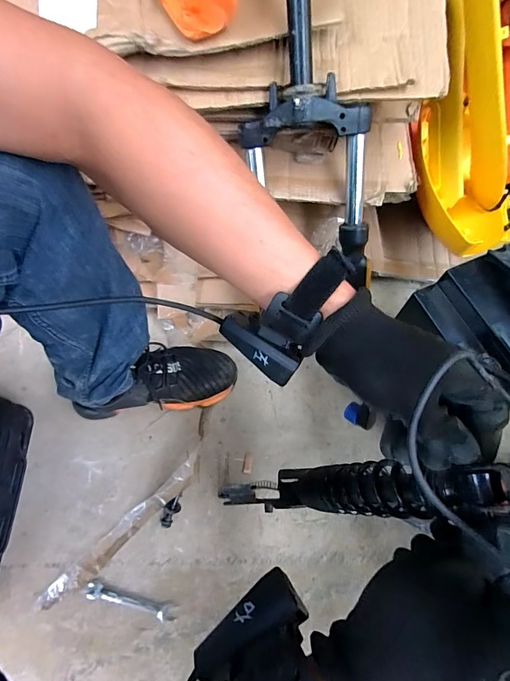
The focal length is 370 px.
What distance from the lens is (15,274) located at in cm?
26.6

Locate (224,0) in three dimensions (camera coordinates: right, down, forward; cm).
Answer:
(-3.3, -36.9, 39.7)

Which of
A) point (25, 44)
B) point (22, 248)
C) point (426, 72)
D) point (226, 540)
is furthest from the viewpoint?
point (226, 540)

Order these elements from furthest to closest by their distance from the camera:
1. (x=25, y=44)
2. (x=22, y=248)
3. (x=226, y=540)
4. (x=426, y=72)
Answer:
(x=226, y=540)
(x=426, y=72)
(x=22, y=248)
(x=25, y=44)

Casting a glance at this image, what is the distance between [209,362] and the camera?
59.7cm

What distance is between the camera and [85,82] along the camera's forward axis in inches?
7.79

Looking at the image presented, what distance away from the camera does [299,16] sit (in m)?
0.411

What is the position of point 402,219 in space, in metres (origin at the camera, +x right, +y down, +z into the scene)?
(0.289, -0.237, 0.715)

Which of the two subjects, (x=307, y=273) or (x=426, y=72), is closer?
(x=307, y=273)

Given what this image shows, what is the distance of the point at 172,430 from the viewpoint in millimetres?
614

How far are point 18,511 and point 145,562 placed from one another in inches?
8.62

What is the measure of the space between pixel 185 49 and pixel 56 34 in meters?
0.300

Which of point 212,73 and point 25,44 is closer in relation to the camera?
point 25,44

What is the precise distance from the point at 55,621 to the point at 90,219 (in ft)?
1.858

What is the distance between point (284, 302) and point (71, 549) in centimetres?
54.7

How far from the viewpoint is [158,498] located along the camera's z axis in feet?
1.810

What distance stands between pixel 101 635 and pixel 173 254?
0.604 m

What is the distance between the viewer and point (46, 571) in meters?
0.541

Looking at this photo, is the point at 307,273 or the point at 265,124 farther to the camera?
the point at 265,124

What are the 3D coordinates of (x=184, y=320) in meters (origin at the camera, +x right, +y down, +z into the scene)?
(-0.131, -0.037, 0.679)

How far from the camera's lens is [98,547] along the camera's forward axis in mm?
550

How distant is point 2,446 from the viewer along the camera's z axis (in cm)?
55.1

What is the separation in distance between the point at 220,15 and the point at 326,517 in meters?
0.673
